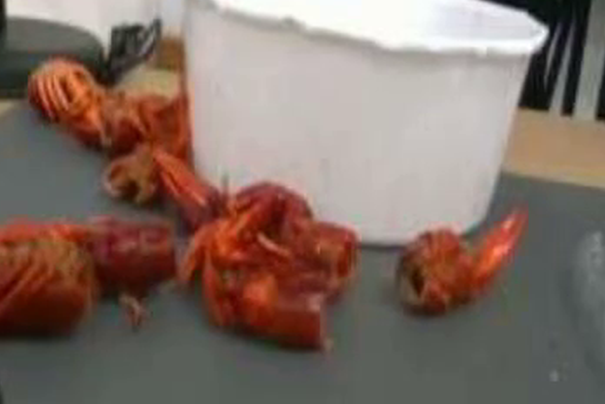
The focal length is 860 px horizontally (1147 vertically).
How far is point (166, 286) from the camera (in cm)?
39.4
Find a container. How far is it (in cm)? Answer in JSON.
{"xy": [357, 89], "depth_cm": 42.6}
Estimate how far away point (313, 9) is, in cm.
60.6
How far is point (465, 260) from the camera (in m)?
0.408
